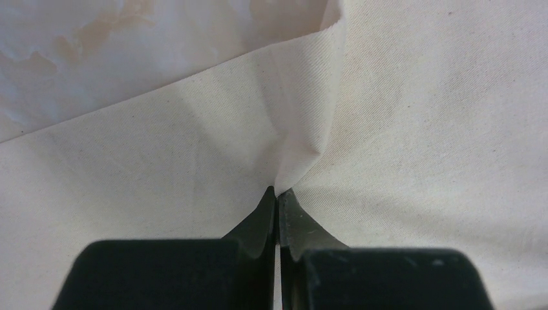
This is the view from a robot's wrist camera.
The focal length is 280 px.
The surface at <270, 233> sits 85 millimetres from the camera.
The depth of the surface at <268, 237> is 80 millimetres.
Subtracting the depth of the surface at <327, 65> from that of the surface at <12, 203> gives 25 millimetres.
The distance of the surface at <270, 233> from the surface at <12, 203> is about 146 millimetres.
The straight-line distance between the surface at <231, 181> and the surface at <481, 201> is 144 millimetres.
